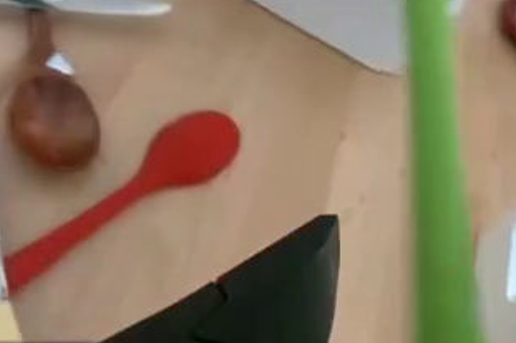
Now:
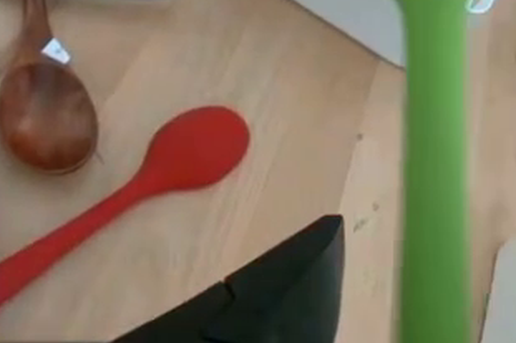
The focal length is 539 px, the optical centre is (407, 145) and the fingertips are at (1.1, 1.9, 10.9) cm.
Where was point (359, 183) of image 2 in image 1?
[344, 178]
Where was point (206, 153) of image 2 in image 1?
[200, 153]
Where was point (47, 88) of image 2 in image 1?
[52, 98]
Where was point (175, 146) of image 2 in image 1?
[171, 147]
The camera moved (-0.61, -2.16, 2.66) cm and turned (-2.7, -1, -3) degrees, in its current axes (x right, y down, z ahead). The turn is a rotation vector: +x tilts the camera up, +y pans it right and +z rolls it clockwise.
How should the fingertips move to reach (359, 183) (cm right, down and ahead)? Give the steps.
In image 1: (344, 178)
Lens distortion: small
With the camera's turn undone = (344, 178) rotated by (2.7, 1, 3) degrees = (353, 149)
Shift in y = 149 − 183 = -34 px
Pixels from centre = 149 − 145 = 4 px
Depth = (focal length × move down − pixels from centre × move ahead) / shift = (539 × (-2.16) − 4 × 2.66) / (-34) = (-1164.24 − 10.64) / (-34) = -1174.88 / (-34) = 34.6 cm
Right of the camera = (x − centre x) × depth / focal length = (359 − 407) × 34.6 / 539 = -3.1 cm
Down from the camera = (y − centre y) × depth / focal length = (183 − 145) × 34.6 / 539 = 2.4 cm
From the fingertips = (right, down, depth) − fingertips = (-3.1, 2.4, 34.6) − (1.1, 1.9, 10.9) = (-4.2, 0.5, 23.7) cm
Between the fingers? no
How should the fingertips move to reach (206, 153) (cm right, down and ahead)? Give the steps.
In image 1: (200, 153)
Lens distortion: small
With the camera's turn undone = (200, 153) rotated by (2.7, 1, 3) degrees = (211, 117)
Shift in y = 117 − 153 = -36 px
Pixels from centre = 117 − 145 = -28 px
Depth = (focal length × move down − pixels from centre × move ahead) / shift = (539 × (-2.16) − (-28) × 2.66) / (-36) = (-1164.24 − (-74.48)) / (-36) = -1089.76 / (-36) = 30.3 cm
Right of the camera = (x − centre x) × depth / focal length = (206 − 407) × 30.3 / 539 = -11.3 cm
Down from the camera = (y − centre y) × depth / focal length = (153 − 145) × 30.3 / 539 = 0.4 cm
From the fingertips = (right, down, depth) − fingertips = (-11.3, 0.4, 30.3) − (1.1, 1.9, 10.9) = (-12.4, -1.5, 19.4) cm
Between the fingers? no
